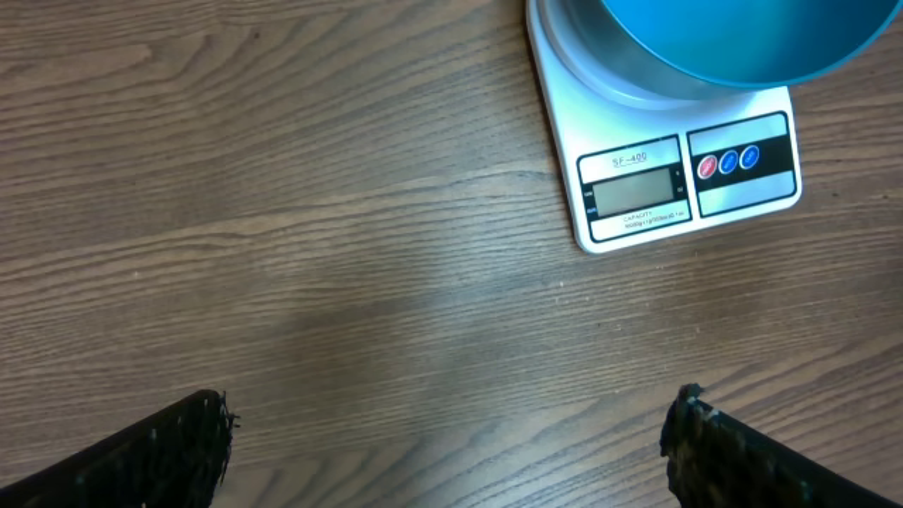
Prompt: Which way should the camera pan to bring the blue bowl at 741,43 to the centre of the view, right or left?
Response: right

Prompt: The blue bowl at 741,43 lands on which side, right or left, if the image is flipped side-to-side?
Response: left

